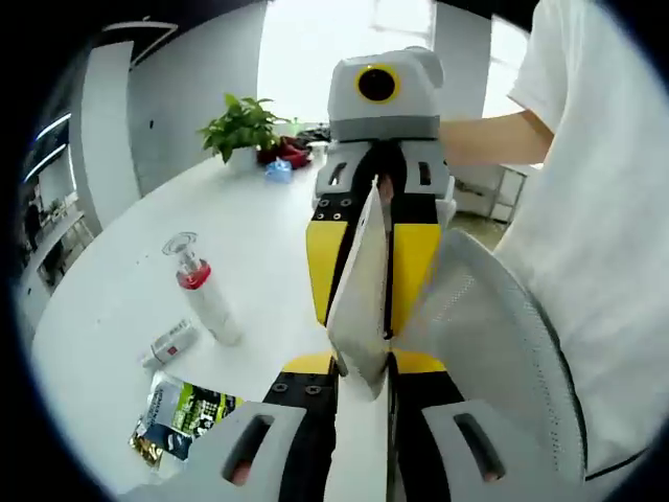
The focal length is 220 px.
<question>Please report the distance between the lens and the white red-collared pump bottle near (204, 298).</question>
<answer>19.8 cm</answer>
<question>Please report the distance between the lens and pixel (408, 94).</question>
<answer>11.0 cm</answer>
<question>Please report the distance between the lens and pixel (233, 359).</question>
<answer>24.5 cm</answer>
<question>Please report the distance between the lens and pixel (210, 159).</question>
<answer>117.1 cm</answer>
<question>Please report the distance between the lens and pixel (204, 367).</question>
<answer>22.3 cm</answer>
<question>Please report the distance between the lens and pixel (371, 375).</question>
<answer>9.6 cm</answer>
